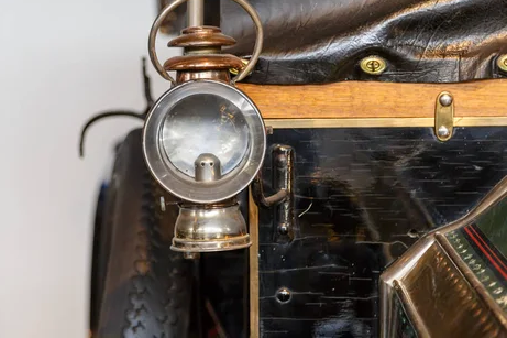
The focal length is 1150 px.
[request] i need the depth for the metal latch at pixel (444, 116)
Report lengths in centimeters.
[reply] 133 cm
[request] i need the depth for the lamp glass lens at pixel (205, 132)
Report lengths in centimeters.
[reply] 126 cm
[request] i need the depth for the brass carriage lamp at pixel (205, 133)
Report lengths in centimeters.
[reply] 126 cm
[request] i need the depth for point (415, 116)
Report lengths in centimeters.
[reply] 134 cm
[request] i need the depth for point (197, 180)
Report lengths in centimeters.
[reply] 124 cm
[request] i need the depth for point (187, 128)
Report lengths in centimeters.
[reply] 126 cm
